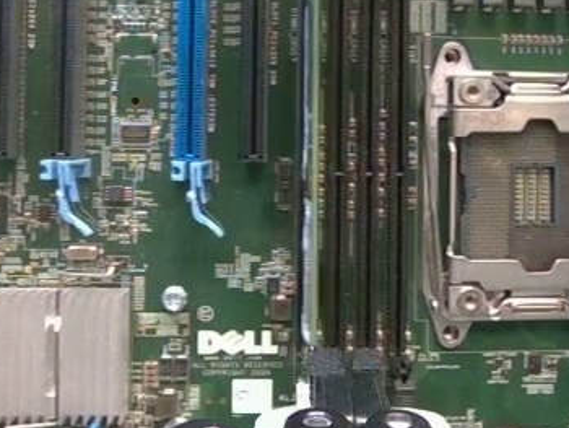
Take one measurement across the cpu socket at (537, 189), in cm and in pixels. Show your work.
Real size: about 8.4 cm
Opposite edges: (536, 74), (540, 319)
Apparent size = sqrt((540 - 536)^2 + (319 - 74)^2) = 245 px
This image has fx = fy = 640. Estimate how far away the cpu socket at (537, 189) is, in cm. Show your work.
Depth = focal length * real size / apparent size = 640 * 8.4 / 245 = 21.9 cm
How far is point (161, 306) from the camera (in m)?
0.216
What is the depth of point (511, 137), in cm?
22.1
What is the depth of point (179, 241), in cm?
21.7
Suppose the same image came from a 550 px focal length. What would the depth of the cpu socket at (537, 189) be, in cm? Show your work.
Depth = focal length * real size / apparent size = 550 * 8.4 / 245 = 18.9 cm
